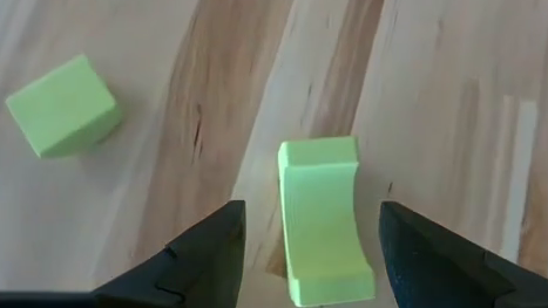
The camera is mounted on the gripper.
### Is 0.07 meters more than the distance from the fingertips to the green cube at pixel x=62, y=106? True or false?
false

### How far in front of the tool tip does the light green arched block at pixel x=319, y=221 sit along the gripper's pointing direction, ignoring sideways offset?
approximately 31 millimeters

